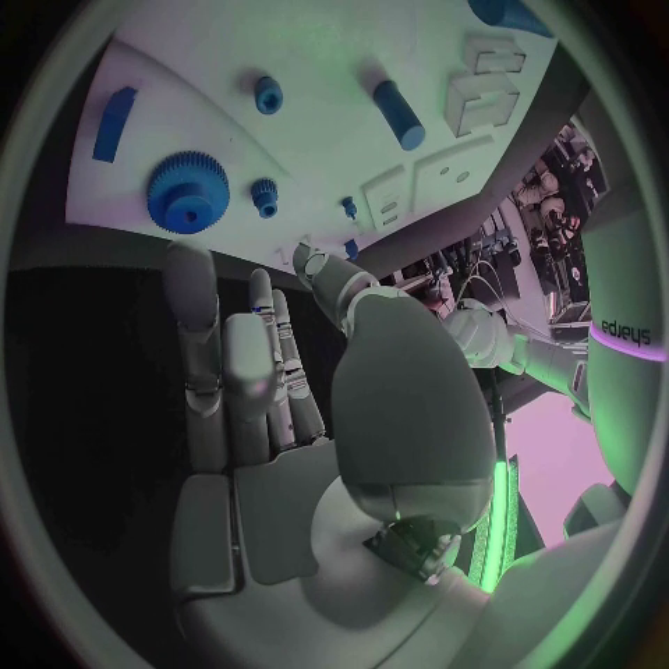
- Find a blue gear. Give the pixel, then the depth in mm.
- (188, 190), 90 millimetres
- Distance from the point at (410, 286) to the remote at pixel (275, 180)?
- The camera can't see the remote from here.
